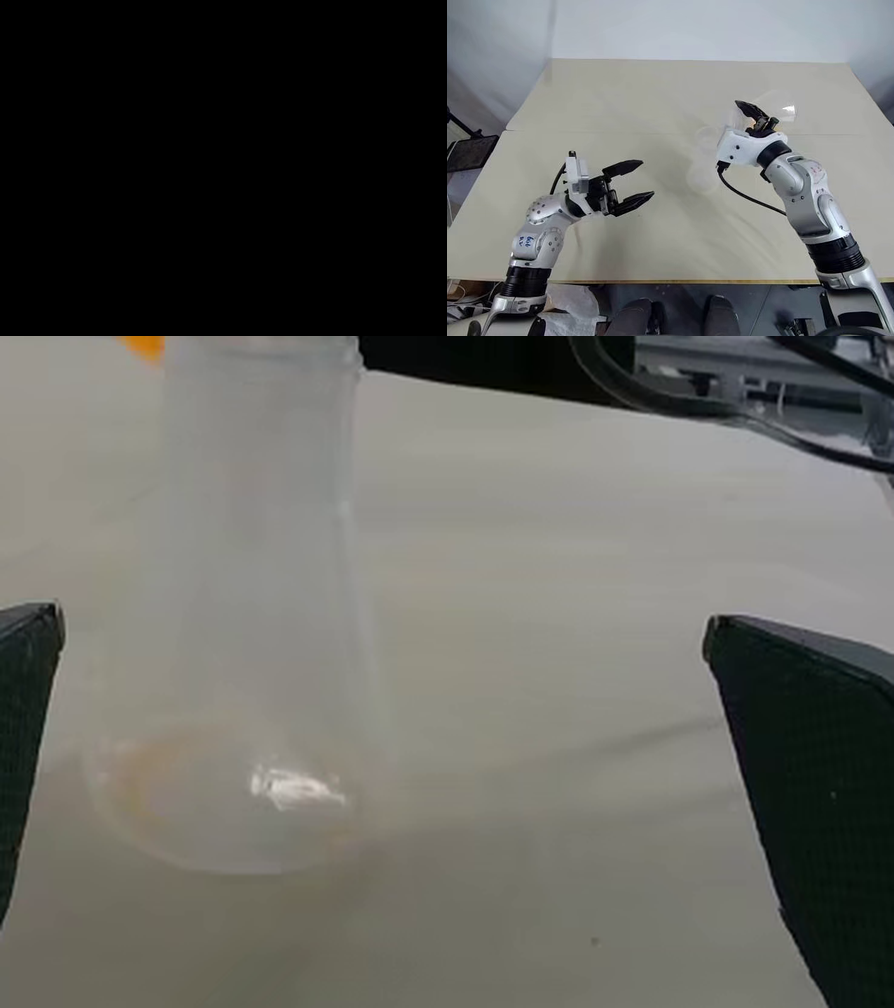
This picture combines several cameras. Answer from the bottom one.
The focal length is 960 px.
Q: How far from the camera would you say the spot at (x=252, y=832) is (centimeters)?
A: approx. 25.6 centimeters
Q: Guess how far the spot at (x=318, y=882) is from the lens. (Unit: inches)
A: approx. 9.8 inches
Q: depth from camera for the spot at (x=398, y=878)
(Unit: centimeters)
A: approx. 25.6 centimeters
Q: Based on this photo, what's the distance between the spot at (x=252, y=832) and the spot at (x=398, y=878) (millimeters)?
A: approx. 40 millimeters
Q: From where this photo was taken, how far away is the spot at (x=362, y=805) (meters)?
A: approx. 0.277 meters
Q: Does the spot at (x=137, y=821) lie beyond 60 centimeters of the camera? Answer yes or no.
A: no
